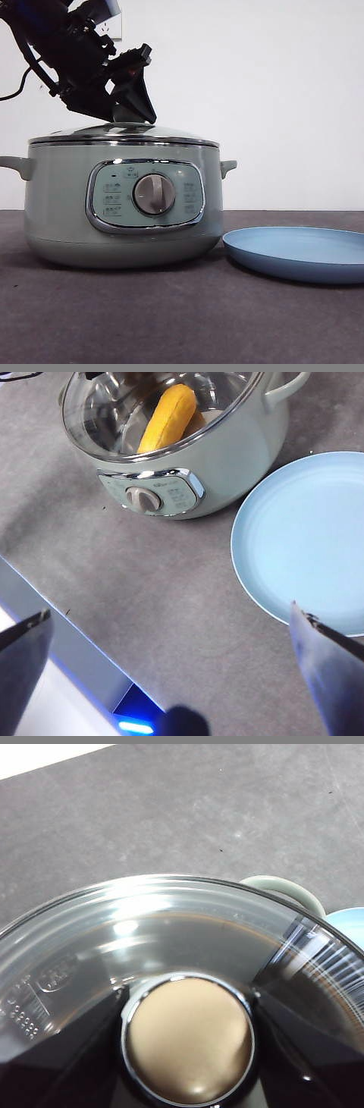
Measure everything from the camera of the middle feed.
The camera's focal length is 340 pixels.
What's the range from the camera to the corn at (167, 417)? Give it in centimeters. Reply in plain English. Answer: Around 40.8 cm.
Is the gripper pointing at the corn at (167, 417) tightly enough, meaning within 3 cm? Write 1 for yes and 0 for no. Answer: 0
